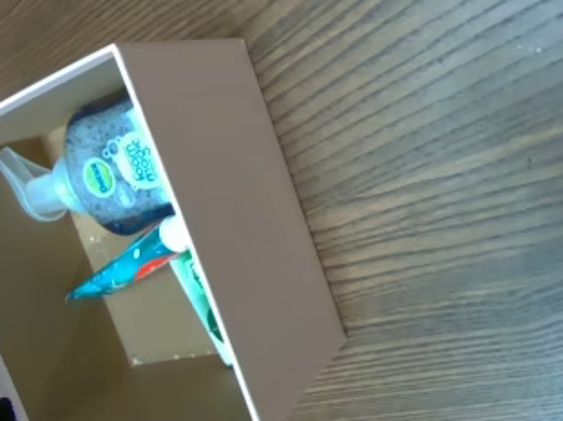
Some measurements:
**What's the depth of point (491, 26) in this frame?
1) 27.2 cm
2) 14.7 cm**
1)

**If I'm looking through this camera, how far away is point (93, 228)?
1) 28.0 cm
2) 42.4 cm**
2)

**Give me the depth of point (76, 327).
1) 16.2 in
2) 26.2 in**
1)

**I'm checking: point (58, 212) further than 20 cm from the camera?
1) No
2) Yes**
2)

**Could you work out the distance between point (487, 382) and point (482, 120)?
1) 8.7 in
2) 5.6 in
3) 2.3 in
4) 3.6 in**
2)

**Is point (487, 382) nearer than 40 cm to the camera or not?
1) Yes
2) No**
1)

